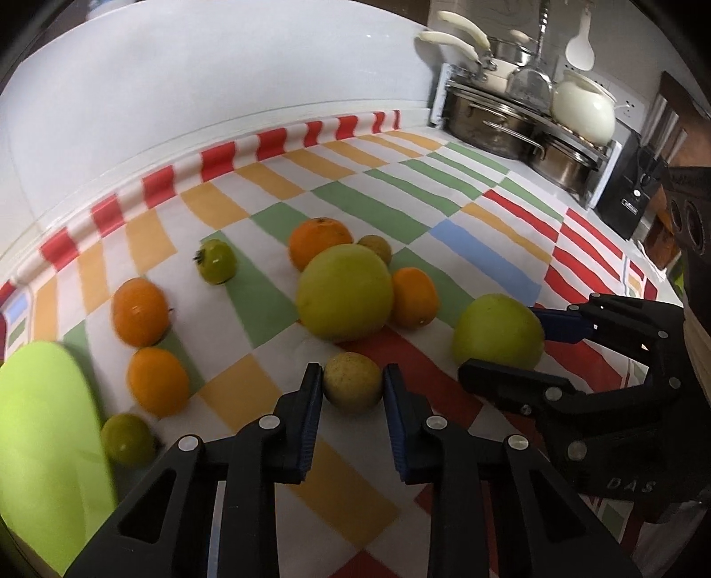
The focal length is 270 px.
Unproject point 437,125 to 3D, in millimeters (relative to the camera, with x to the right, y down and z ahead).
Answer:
(196, -407, 514)

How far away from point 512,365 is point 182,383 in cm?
15.5

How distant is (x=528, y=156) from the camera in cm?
46.2

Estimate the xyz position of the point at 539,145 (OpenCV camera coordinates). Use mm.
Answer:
(387, -325, 397)

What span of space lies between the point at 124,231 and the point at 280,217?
0.171 m

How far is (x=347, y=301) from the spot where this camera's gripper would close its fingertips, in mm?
37

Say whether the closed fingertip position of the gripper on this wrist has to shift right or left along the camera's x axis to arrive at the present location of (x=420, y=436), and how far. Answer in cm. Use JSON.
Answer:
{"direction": "right", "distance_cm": 2.1}

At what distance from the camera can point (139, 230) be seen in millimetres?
200

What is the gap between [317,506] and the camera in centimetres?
9.4

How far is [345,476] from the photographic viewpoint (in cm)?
10.4

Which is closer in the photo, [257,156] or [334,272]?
[334,272]

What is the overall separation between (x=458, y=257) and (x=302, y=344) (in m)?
0.141

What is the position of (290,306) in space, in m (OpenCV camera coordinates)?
(-0.037, 0.003, 0.162)

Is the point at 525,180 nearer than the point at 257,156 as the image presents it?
No

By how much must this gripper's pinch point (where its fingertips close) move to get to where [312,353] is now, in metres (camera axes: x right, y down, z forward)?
(-0.021, -0.007, 0.013)

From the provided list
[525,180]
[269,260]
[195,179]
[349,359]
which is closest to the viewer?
[349,359]

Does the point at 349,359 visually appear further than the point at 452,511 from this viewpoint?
Yes

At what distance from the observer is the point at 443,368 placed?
5.64 inches

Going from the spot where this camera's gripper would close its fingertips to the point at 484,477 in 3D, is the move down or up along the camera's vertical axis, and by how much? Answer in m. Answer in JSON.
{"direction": "down", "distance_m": 0.017}

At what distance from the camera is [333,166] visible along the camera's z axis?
0.299 metres

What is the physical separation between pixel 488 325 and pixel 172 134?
1.106ft

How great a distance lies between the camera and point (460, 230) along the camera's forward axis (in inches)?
9.19

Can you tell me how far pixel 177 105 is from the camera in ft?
0.617

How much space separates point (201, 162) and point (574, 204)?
621 mm

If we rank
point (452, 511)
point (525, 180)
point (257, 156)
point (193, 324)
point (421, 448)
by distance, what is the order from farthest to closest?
point (525, 180) > point (257, 156) > point (193, 324) > point (421, 448) > point (452, 511)

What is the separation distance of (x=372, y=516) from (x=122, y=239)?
0.296 metres

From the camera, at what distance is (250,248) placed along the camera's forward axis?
0.191 metres
